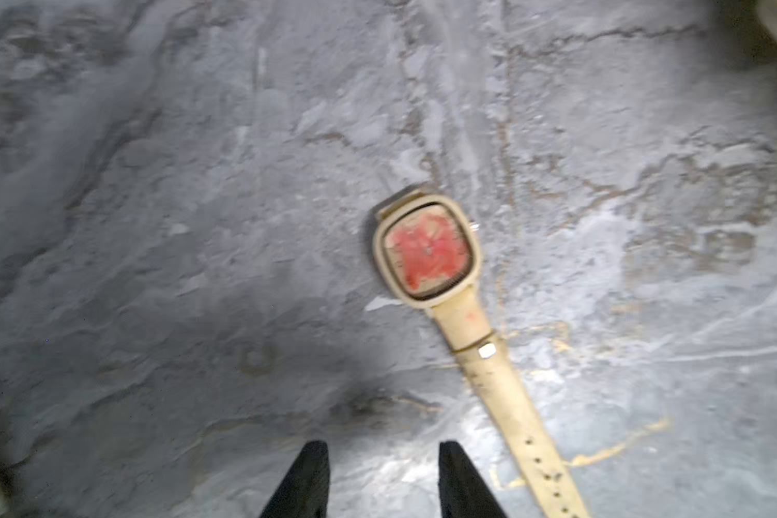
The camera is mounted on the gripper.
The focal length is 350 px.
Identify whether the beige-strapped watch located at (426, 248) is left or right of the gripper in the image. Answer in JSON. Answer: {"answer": "right"}
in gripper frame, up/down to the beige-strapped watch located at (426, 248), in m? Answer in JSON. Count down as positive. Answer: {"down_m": -0.04}
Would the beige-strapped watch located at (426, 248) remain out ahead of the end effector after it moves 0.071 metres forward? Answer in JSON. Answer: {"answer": false}
